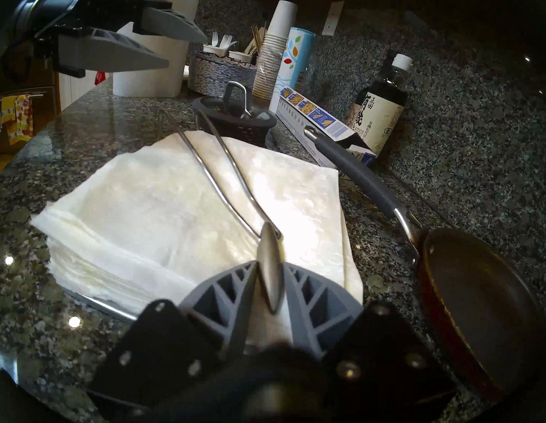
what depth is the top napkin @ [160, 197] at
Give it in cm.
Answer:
About 13.3 cm
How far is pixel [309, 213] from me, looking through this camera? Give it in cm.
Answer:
About 15.9 cm
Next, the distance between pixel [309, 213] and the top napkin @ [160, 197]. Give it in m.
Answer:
About 0.101 m
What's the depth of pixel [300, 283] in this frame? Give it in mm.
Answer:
About 95 mm
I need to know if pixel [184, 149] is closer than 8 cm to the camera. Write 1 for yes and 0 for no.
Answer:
0
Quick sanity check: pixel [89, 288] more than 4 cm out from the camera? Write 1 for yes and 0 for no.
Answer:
1
